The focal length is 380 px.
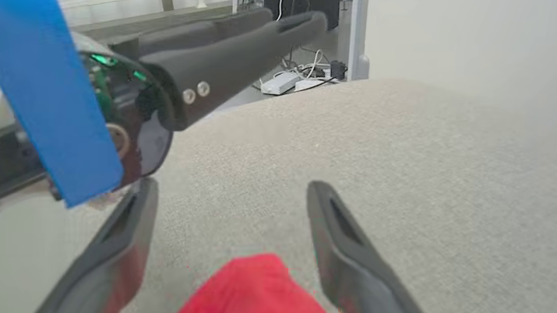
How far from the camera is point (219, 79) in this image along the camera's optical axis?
0.463ft

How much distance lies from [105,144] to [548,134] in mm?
437

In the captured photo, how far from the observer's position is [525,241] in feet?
0.830

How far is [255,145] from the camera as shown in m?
0.379

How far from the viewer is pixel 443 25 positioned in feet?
2.734

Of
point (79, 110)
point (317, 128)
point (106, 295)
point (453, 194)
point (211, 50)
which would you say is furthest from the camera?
point (317, 128)

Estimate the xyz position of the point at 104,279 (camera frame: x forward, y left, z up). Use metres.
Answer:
(0.070, 0.034, -0.024)

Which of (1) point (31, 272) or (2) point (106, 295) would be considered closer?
(2) point (106, 295)

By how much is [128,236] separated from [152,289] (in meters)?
0.169

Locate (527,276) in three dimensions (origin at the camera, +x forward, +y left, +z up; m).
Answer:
(0.227, -0.141, -0.068)

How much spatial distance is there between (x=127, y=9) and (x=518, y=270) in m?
2.804

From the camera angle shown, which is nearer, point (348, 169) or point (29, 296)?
point (29, 296)

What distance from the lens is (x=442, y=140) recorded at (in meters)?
0.384

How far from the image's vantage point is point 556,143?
386 mm

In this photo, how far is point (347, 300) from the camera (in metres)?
0.081

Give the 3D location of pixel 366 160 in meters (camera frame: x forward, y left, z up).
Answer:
(0.349, -0.077, -0.003)

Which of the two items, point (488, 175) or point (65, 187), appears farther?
point (488, 175)

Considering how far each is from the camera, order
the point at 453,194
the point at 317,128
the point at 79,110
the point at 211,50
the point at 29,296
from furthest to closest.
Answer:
the point at 317,128
the point at 453,194
the point at 29,296
the point at 211,50
the point at 79,110

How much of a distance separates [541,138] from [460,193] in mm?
158

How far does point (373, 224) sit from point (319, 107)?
0.230 meters

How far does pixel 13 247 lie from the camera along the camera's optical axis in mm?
272

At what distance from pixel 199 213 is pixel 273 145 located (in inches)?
4.80

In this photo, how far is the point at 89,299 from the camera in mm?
65
